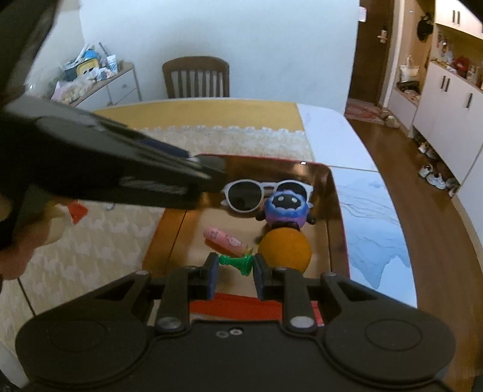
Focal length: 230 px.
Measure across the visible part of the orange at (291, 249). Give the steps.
Real span ≈ 5.1 cm
Endpoints: (260, 243), (311, 253)
Span in the image = sqrt((311 - 260)^2 + (253 - 243)^2) = 52 px
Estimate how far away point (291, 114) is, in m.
0.499
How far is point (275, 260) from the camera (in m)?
0.197
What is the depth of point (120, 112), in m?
0.572
